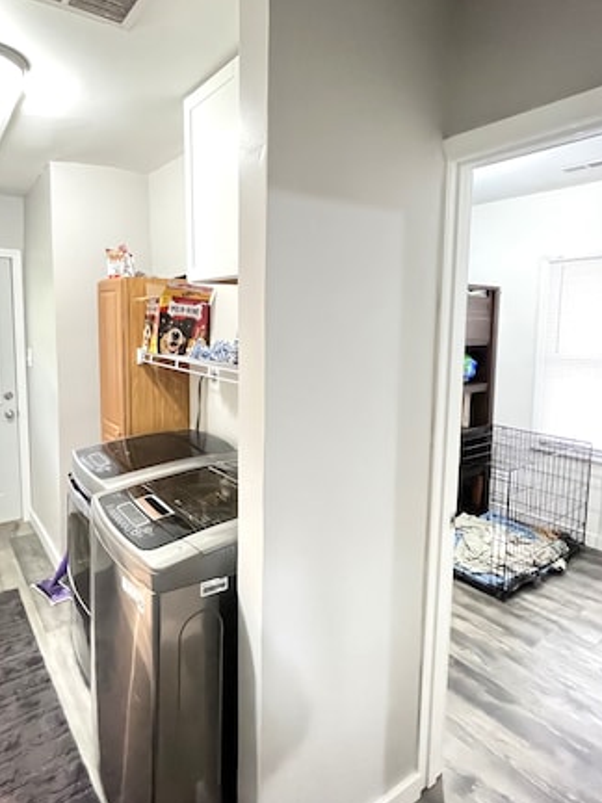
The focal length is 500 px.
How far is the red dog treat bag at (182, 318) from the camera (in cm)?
224.4
